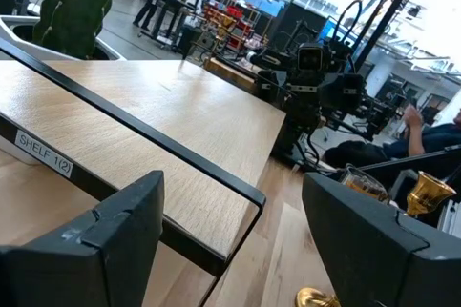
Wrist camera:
[INFO] estimated depth of the white label at column 27, row 143: 166 millimeters
[INFO] end effector lateral offset to the white label at column 27, row 143: 110 millimeters to the left
